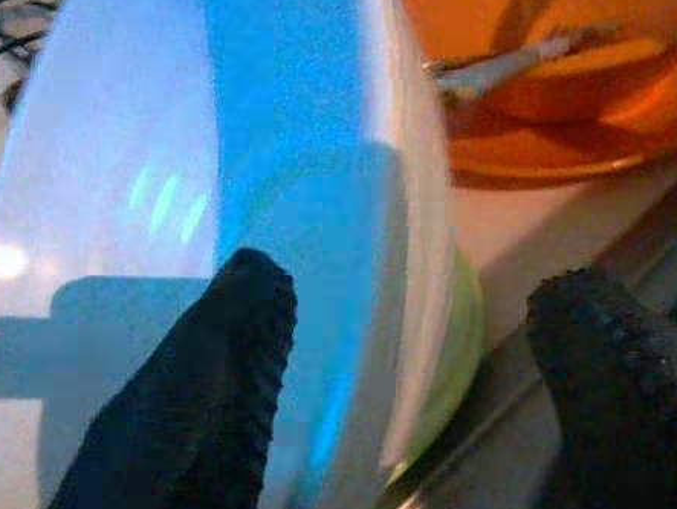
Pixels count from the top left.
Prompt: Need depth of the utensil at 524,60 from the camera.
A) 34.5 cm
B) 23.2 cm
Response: B)

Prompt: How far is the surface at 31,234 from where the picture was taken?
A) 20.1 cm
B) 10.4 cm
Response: A)

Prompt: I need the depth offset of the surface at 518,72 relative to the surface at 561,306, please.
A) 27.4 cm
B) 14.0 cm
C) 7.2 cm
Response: B)

